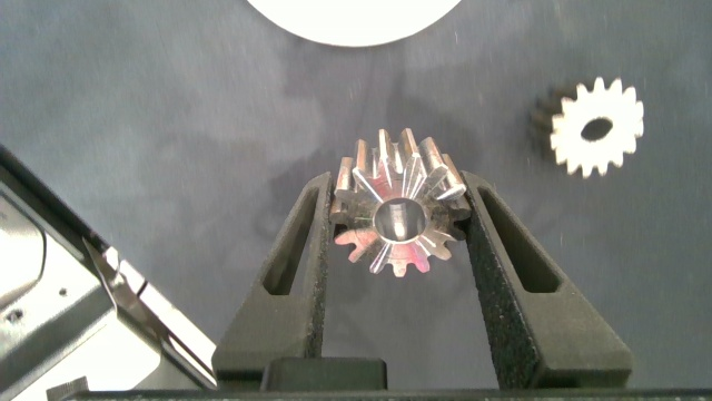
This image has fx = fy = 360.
How far back from the lens is the point at (554,286), in inches? Reply in plain English.
Answer: The photo places the point at (554,286) at a depth of 3.1 inches.
distance from the point at (305,105) to the point at (581,109), in inches? Reply in plain English.
Answer: Measured in 3D, the distance from the point at (305,105) to the point at (581,109) is 5.1 inches.
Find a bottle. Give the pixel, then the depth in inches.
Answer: This photo doesn't show any bottle.
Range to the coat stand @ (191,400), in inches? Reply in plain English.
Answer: I don't see any coat stand in this image.
